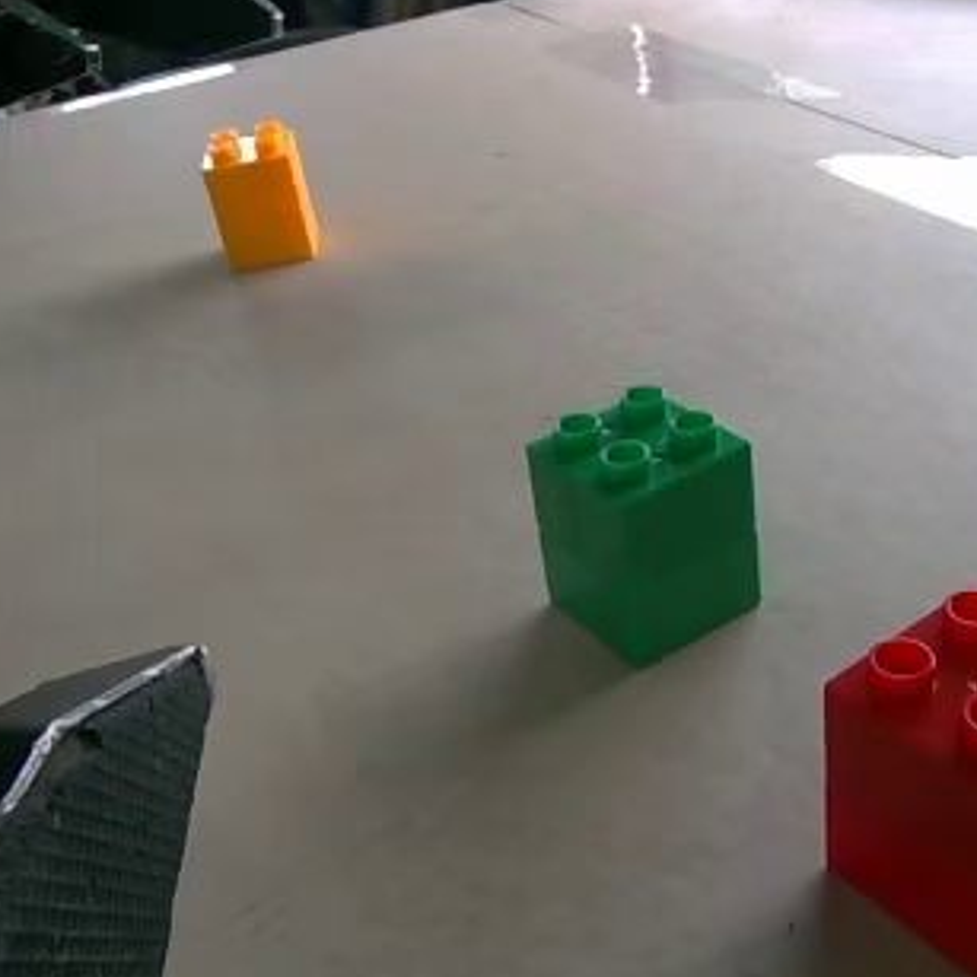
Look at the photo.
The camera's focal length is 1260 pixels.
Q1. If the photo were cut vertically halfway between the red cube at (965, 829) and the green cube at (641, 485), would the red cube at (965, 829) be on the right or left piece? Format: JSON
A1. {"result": "right"}

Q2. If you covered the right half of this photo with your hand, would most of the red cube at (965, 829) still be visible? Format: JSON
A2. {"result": "no"}

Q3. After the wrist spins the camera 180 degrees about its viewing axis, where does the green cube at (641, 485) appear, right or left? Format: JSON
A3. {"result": "left"}

